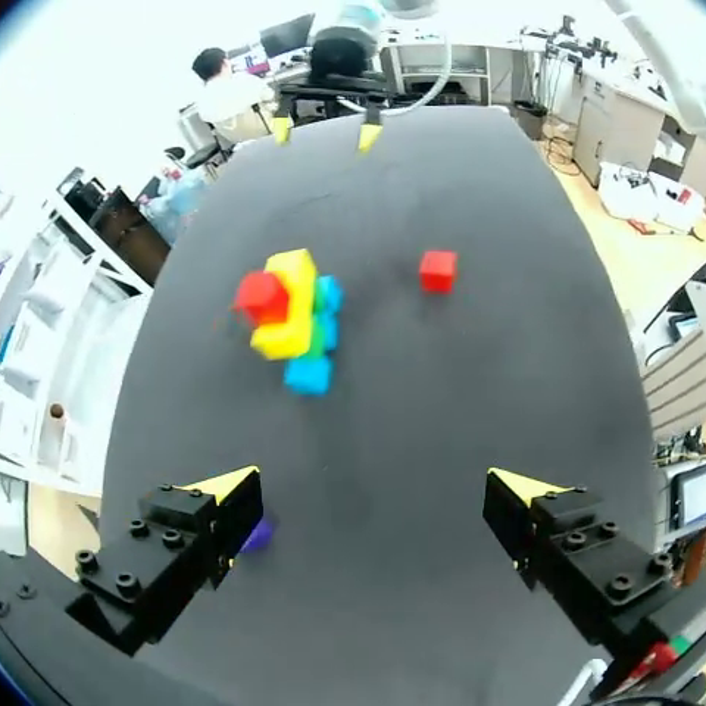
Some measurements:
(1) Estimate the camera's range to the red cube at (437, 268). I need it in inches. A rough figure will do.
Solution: 12 in
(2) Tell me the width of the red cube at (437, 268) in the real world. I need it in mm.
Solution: 37 mm
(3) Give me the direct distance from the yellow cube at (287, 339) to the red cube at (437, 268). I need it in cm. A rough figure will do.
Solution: 17 cm
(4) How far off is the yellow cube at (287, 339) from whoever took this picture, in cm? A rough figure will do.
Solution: 23 cm
